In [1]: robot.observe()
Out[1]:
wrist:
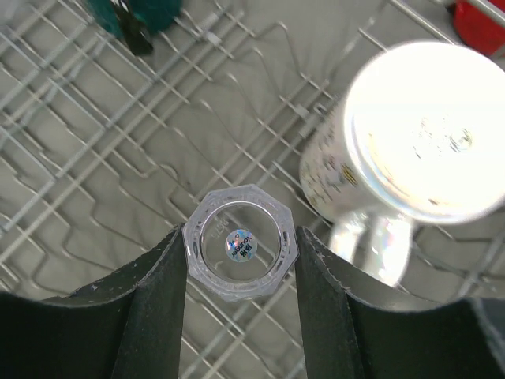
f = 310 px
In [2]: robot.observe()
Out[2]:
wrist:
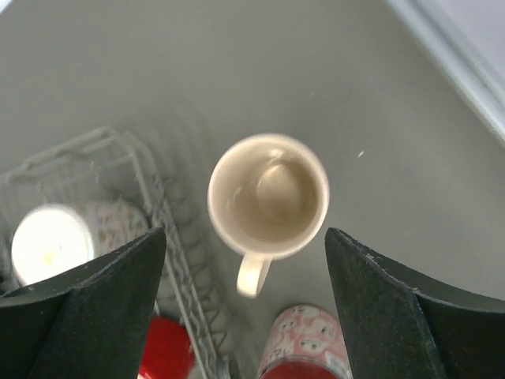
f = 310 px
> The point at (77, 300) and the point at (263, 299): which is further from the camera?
point at (263, 299)
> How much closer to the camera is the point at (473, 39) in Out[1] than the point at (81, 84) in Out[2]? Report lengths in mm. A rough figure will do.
152
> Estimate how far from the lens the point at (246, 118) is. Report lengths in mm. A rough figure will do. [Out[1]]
269
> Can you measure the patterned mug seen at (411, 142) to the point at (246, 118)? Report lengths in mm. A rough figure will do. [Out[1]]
159
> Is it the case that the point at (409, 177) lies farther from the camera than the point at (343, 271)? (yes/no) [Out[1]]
yes
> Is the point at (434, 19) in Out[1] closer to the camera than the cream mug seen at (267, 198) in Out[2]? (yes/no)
yes
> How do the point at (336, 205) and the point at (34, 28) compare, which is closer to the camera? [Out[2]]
point at (336, 205)
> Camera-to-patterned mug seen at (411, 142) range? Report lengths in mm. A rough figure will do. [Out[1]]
135
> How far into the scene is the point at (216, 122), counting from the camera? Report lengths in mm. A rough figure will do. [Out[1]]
269
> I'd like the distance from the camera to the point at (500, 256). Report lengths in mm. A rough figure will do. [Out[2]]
325
